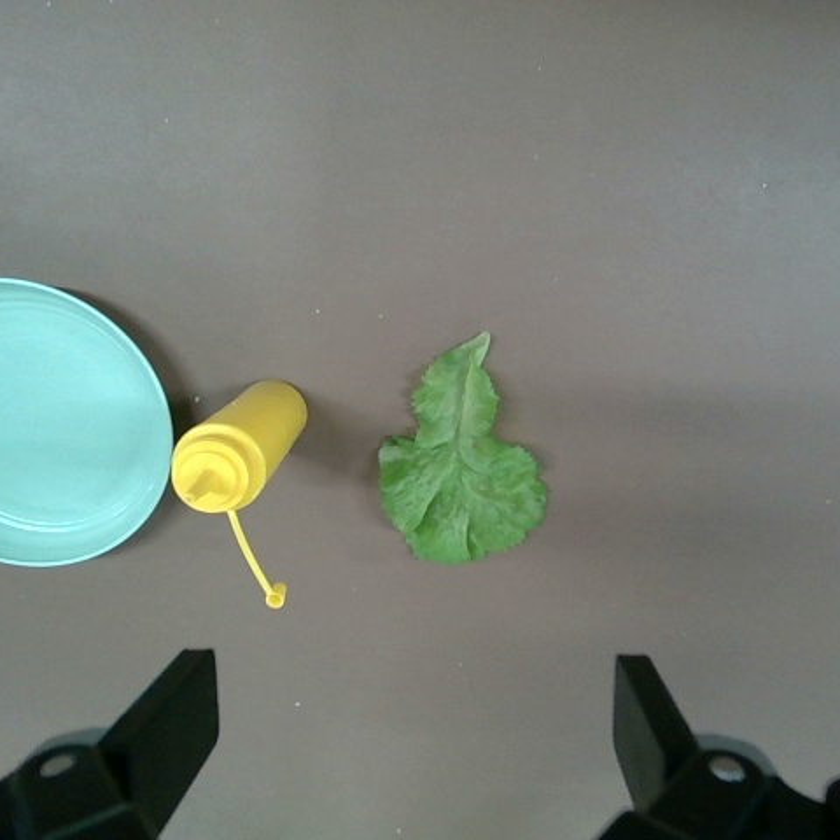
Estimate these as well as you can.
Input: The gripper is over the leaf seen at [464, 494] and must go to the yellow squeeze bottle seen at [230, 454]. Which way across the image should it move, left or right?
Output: left
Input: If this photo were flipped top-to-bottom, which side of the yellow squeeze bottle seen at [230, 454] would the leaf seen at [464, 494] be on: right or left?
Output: right
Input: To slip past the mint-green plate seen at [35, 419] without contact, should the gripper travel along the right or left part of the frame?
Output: right
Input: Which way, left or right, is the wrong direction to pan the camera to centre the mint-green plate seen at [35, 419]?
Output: right
